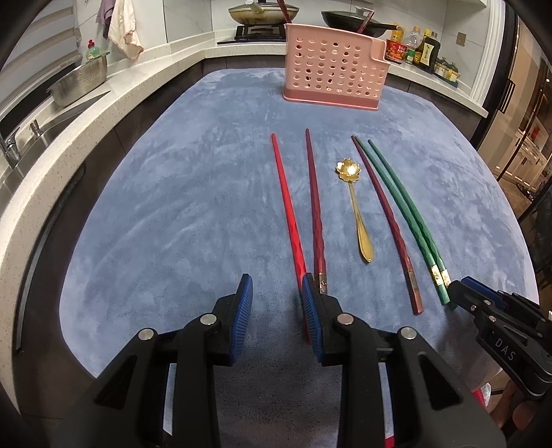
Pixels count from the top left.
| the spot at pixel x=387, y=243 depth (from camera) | 17.5 cm |
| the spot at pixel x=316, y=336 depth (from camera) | 7.4 cm |
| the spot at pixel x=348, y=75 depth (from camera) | 27.8 cm |
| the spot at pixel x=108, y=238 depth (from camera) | 17.0 cm |
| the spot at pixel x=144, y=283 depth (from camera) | 14.9 cm |
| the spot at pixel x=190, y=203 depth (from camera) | 19.6 cm |
